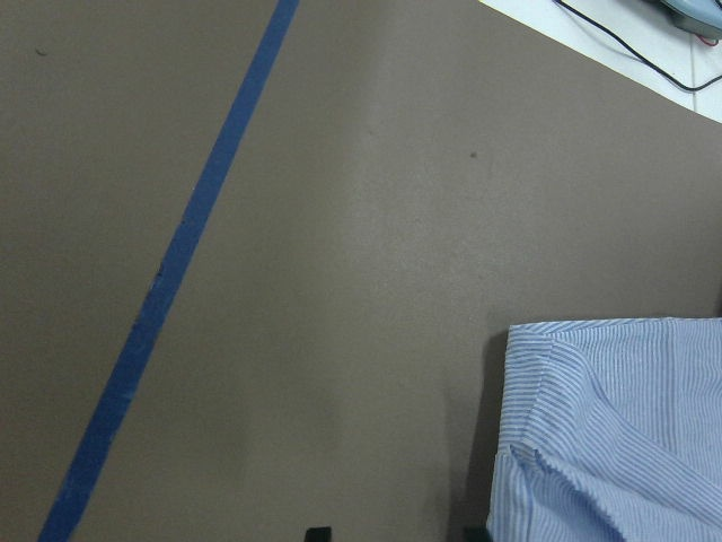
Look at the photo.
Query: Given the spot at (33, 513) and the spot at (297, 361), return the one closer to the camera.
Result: The spot at (33, 513).
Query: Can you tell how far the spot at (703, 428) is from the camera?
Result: 27.4 cm.
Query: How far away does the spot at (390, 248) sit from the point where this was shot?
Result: 25.1 cm.
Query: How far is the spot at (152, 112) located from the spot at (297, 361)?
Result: 12.8 cm.
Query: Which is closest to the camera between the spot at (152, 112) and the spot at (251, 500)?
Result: The spot at (251, 500).
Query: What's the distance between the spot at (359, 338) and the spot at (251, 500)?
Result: 7.8 cm.
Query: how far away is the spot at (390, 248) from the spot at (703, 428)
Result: 19.1 cm.
